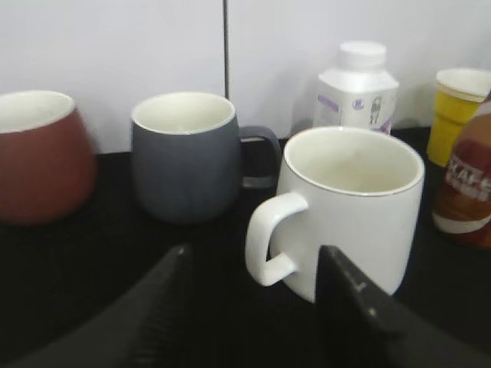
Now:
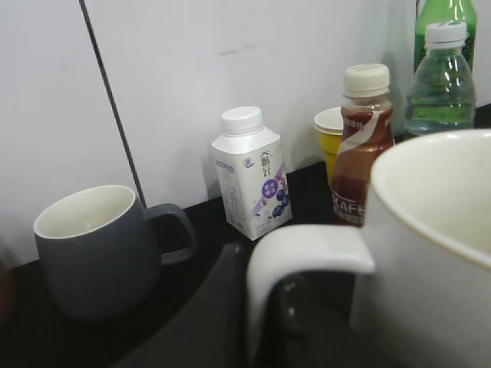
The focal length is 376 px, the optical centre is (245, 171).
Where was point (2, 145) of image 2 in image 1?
[110, 27]
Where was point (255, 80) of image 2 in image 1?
[380, 16]
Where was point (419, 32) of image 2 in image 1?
out of view
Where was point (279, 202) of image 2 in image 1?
hidden
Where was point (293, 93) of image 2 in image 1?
[417, 42]
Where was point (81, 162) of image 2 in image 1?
[180, 64]
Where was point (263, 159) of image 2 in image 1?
[374, 104]
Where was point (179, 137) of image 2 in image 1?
[282, 63]
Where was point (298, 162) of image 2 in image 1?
[396, 122]
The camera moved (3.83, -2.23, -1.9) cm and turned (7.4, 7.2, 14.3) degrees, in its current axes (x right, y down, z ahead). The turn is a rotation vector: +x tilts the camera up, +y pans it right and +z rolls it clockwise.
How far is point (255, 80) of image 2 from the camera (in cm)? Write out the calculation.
In image 1: (380, 16)
Lens distortion: small
Without the rotation = (380, 16) rotated by (-7.4, -7.2, -14.3) degrees = (291, 53)
Parallax in x = 291 - 255 = 36 px
Pixels from centre = 291 - 245 = 46 px
Depth = (focal length × move right - pixels from centre × move ahead) / parallax = (376 × 3.83 - 46 × (-1.9)) / 36 = (1440.08 - (-87.4)) / 36 = 1527.48 / 36 = 42.4 cm
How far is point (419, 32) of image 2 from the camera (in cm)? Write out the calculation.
In image 1: out of view, so can't triangulate
Depth ≈ 42.1 cm
